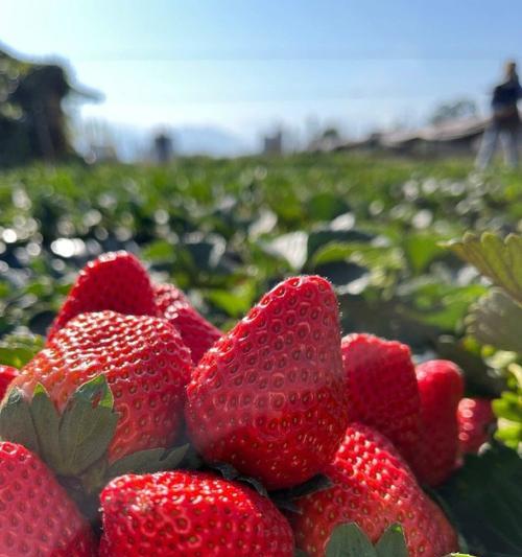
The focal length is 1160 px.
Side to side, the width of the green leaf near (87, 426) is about 0.4 inches.
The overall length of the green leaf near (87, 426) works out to 0.9 inches.
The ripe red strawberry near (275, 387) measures 1.3 inches across.
